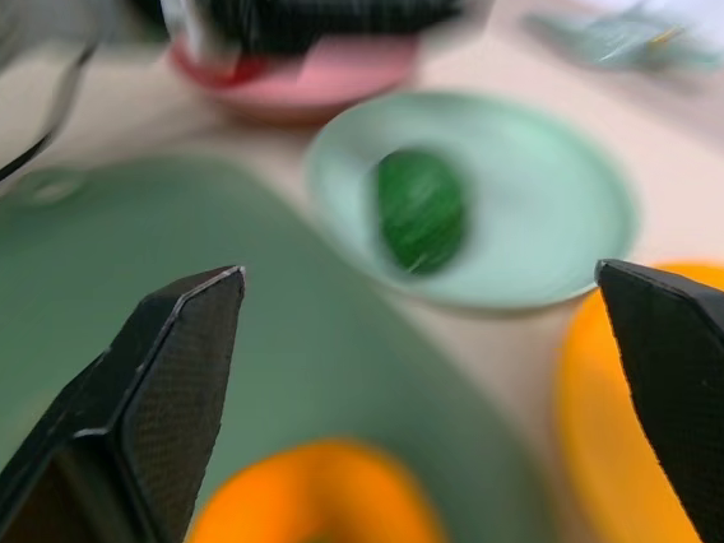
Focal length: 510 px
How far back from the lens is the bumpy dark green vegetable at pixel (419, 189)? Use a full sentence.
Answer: In camera coordinates, the bumpy dark green vegetable at pixel (419, 189) has a depth of 27.2 centimetres.
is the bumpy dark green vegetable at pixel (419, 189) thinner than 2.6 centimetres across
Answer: nope
